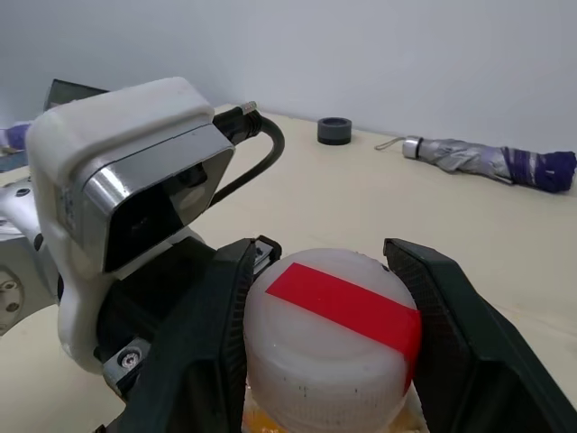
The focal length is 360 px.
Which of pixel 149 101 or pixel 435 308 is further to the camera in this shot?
pixel 149 101

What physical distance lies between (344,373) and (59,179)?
0.081 meters

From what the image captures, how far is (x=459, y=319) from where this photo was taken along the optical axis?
6.5 cm

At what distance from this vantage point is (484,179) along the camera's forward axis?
529 mm

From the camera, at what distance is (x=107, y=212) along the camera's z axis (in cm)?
8.3

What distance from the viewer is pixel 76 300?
0.122 metres

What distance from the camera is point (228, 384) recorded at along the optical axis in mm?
62

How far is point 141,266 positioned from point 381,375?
0.098 meters

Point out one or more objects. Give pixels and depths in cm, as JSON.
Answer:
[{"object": "white cap", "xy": [329, 343], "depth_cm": 7.3}]

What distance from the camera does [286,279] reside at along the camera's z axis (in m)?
0.087

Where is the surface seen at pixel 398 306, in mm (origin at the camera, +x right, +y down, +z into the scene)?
(25, 19, 77)

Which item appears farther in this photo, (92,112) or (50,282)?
(50,282)

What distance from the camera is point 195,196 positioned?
117mm

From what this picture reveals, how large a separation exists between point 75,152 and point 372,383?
0.084m

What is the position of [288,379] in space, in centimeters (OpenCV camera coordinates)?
(0.1, 3.2, 7.0)

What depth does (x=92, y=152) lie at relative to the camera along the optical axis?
87 mm
